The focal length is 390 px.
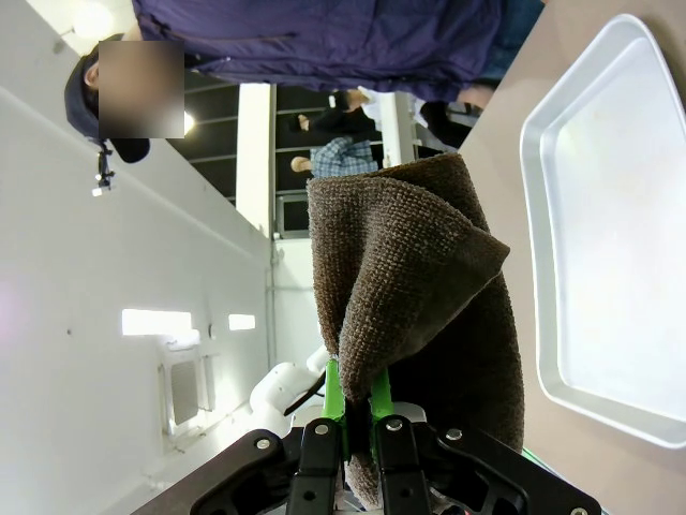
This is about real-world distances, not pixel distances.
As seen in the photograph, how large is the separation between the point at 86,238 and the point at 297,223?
419.3cm

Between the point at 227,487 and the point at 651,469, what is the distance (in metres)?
0.371

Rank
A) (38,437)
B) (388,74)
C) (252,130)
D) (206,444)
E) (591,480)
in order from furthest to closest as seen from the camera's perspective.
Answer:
1. (252,130)
2. (206,444)
3. (38,437)
4. (388,74)
5. (591,480)

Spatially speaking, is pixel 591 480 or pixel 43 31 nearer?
pixel 591 480

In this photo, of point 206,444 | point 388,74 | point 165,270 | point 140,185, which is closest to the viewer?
point 388,74

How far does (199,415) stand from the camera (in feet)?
10.449

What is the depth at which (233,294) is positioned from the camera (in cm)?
449.4

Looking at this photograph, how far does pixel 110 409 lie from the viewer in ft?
6.524

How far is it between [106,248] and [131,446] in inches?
50.88

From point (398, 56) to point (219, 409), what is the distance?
12.436ft

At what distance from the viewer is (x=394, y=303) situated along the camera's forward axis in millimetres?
114

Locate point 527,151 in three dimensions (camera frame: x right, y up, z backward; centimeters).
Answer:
(24.8, 15.2, -47.3)

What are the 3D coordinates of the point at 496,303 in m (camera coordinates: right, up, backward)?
(0.059, -0.015, -0.142)

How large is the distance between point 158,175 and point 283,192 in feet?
10.559

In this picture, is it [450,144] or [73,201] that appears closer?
[73,201]

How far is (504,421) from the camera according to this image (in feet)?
0.454

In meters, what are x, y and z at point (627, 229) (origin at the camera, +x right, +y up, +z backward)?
(0.269, 0.034, -0.302)

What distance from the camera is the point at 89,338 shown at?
190.5 cm

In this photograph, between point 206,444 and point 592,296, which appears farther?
point 206,444

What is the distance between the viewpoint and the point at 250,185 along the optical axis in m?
5.727

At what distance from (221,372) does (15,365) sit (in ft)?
8.694

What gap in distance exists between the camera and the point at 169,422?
2660 millimetres

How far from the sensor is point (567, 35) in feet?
1.135
